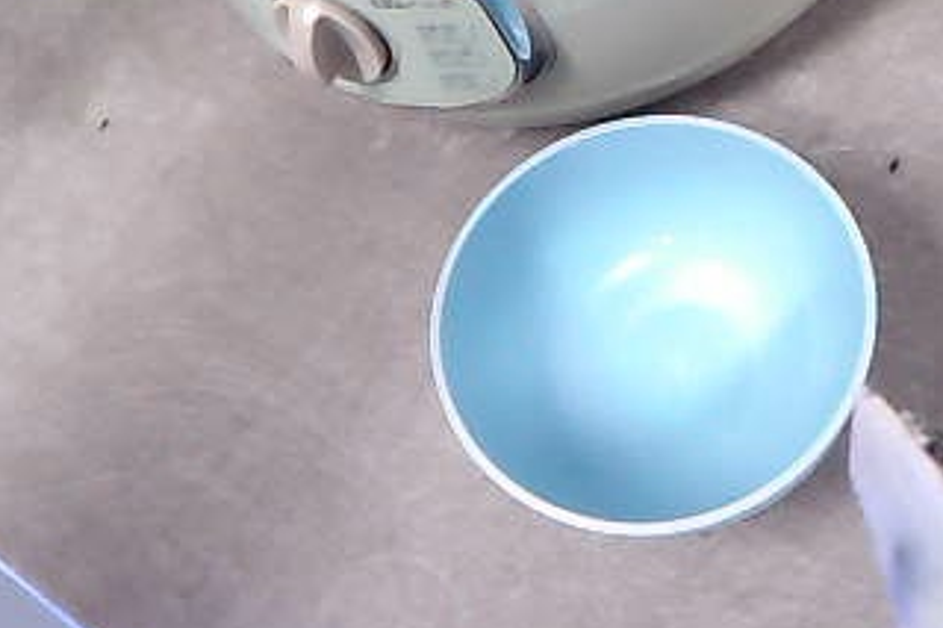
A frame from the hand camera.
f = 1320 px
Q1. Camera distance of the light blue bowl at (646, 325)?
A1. The camera is 40.0 centimeters from the light blue bowl at (646, 325).

